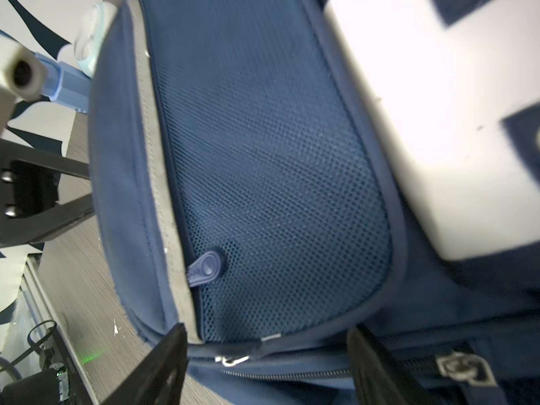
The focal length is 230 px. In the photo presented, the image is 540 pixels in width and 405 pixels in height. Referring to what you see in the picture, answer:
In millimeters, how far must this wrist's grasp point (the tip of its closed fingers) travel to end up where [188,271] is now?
48

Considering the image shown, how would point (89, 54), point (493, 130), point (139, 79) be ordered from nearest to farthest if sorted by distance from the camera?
point (493, 130) < point (139, 79) < point (89, 54)

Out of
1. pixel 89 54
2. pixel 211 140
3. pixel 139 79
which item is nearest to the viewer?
pixel 211 140

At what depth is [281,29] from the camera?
3.66 inches

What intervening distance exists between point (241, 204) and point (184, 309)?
0.191ft

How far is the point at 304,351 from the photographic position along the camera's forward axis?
9.5 centimetres

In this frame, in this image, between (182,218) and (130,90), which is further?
(130,90)

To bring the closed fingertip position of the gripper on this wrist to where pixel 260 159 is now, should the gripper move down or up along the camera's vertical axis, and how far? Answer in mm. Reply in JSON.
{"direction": "up", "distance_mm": 68}

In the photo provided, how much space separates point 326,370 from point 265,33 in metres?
0.135

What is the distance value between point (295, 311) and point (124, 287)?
10.9 centimetres

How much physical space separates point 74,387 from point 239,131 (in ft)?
1.534

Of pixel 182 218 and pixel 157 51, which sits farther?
pixel 157 51

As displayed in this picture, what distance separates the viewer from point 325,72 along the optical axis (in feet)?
0.274

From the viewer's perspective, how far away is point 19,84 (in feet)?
0.542

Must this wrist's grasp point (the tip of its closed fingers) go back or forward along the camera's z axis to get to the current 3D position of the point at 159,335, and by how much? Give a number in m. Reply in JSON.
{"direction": "forward", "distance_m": 0.028}

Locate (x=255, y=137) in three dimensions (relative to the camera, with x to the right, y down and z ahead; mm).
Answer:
(-6, -26, 96)

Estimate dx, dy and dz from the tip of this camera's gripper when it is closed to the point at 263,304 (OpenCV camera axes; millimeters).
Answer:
(-2, -11, 2)

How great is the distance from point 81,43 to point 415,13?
0.469 m

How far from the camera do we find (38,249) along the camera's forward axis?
511 millimetres

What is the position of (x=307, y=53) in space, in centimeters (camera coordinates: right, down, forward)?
(1.4, -5.3, 8.7)

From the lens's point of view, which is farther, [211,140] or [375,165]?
[211,140]

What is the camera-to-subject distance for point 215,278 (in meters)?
0.106

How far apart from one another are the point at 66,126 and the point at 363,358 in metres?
0.637

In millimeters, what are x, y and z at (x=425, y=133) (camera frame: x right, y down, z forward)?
(50, -21, 74)

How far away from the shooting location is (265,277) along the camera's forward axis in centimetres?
9.6

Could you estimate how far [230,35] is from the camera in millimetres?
108

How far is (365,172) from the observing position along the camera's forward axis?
7.7 cm
